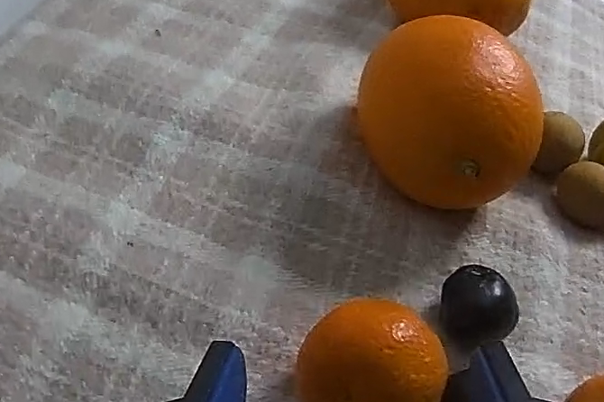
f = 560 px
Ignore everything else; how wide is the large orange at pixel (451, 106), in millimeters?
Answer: about 61 mm
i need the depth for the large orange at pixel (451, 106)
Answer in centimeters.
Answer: about 16.1 cm
